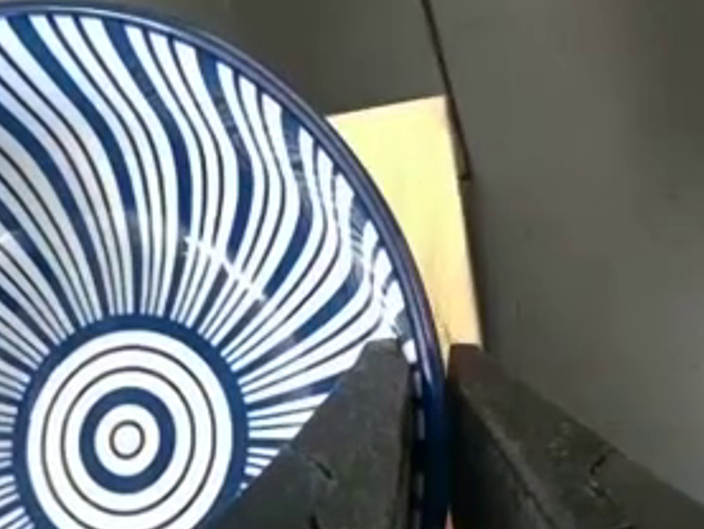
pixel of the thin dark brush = No thin dark brush in view.
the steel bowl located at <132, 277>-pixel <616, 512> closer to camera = No steel bowl in view.
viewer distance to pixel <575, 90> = 28.1 centimetres.
